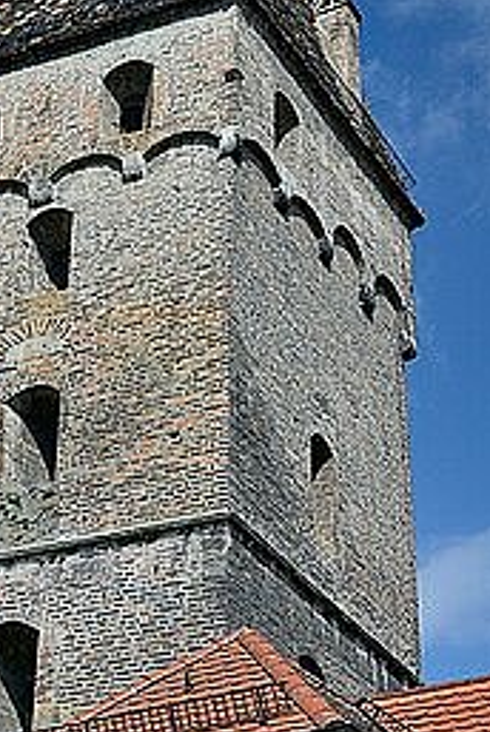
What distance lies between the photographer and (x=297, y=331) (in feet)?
72.9

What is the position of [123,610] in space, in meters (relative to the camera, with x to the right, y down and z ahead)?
(-1.18, 2.40, 18.76)

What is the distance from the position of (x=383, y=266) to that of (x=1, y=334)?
6068mm

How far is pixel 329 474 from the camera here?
72.9ft

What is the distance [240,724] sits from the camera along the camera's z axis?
13.4 m

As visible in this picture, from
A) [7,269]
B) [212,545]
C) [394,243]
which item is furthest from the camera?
[394,243]

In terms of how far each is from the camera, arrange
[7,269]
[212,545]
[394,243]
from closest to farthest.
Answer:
[212,545], [7,269], [394,243]

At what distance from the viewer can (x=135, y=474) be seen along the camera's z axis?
777 inches

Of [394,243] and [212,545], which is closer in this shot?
[212,545]

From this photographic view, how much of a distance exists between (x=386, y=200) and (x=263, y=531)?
8080 mm

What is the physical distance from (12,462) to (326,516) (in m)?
3.73

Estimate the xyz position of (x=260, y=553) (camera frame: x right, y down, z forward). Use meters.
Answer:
(0.16, 1.90, 19.49)

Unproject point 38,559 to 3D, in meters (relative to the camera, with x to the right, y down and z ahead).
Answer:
(-2.12, 1.99, 19.64)

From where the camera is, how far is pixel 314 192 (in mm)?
23839

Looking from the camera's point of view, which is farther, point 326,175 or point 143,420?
point 326,175

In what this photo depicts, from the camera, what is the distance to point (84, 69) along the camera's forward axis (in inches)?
921

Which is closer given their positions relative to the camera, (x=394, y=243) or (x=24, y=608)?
(x=24, y=608)

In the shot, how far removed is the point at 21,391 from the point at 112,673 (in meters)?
4.00

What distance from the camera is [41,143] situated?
22971 millimetres

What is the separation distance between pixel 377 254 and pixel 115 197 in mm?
4702

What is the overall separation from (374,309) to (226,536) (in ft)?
22.2

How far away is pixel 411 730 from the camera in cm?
1632

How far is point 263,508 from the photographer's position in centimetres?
1992
